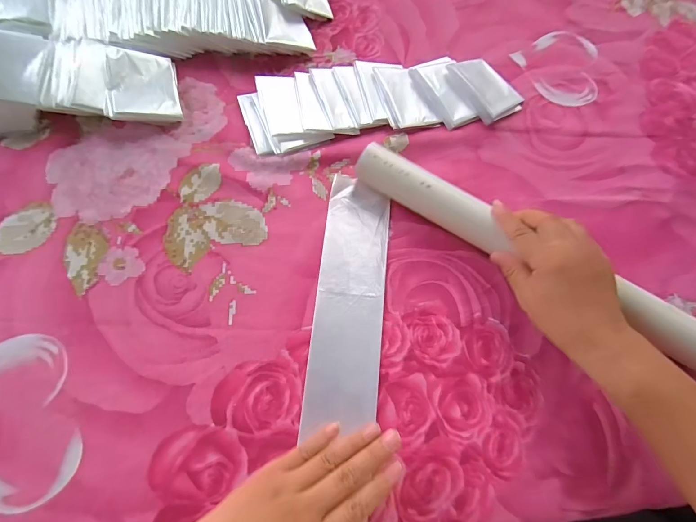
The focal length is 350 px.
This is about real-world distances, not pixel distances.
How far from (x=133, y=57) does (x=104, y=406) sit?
1.142ft

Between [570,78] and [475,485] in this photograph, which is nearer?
[475,485]

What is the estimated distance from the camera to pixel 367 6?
0.47 m

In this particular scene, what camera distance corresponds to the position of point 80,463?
10.69 inches

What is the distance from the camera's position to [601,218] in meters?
0.36

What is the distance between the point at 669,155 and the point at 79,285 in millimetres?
627

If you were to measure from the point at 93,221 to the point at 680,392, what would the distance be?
0.50 m

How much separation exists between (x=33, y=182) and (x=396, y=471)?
1.397ft

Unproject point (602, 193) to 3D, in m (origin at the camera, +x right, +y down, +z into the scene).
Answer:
(0.273, -0.072, 0.373)

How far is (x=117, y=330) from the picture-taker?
0.997ft

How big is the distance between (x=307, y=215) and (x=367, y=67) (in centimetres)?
19.7

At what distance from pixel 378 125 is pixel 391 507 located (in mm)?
364

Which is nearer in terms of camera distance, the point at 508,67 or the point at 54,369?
the point at 54,369

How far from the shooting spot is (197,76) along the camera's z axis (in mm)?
401

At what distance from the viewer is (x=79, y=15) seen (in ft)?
1.26

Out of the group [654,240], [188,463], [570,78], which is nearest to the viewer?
[188,463]

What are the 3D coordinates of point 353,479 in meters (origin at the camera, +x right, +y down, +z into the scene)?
(0.004, 0.151, 0.240)

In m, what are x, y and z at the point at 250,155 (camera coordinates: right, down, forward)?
(-0.104, -0.113, 0.370)

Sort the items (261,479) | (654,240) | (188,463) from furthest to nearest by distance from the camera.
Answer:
1. (654,240)
2. (188,463)
3. (261,479)

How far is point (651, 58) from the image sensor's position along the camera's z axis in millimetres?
452

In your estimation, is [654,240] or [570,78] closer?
[654,240]

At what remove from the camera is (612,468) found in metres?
0.29

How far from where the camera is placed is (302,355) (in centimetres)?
30.5
